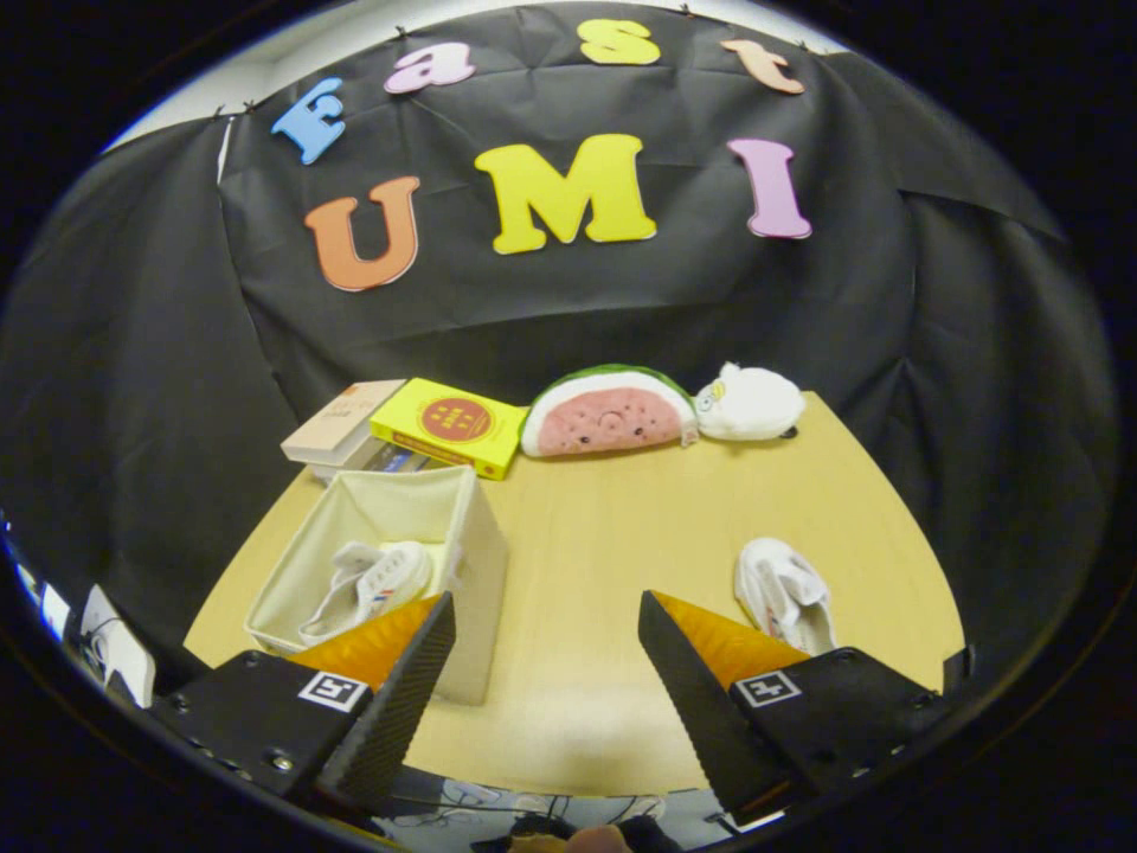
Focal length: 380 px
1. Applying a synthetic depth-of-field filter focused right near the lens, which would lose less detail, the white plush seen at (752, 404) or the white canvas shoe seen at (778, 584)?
the white canvas shoe
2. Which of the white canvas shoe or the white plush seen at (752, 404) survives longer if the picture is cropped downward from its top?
the white canvas shoe
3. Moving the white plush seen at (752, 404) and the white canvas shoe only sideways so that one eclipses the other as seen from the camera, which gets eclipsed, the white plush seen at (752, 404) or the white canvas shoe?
the white plush
